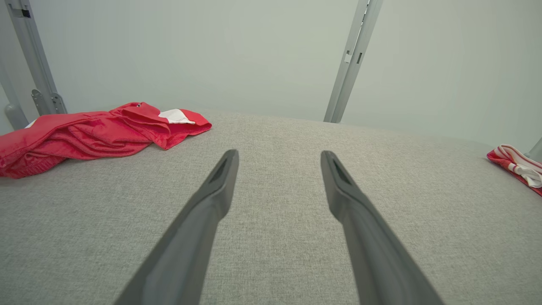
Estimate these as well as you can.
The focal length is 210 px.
In this image, the spot at pixel column 224, row 79 is behind the spot at pixel column 349, row 156 by roughly 14.2 inches.
In this image, the spot at pixel column 150, row 101 is behind the spot at pixel column 244, row 248 by roughly 21.3 inches.
In this image, the spot at pixel column 411, row 126 is behind the spot at pixel column 361, row 158 by roughly 19.1 inches.
